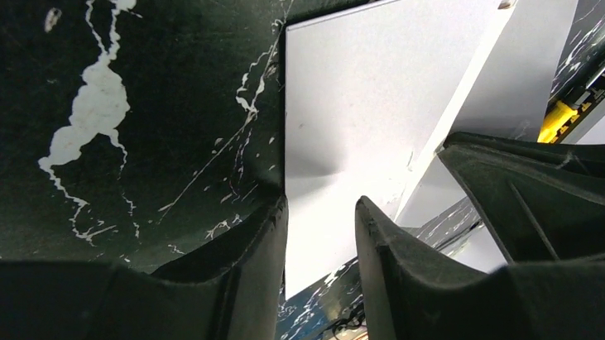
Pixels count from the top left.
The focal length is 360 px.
1. In which lateral direction, left or right, does the envelope at (352, 94) sit relative to the gripper?
A) left B) right
B) right
2. How far in front of the end effector tip, along its axis, is the envelope at (352, 94)?
12 millimetres
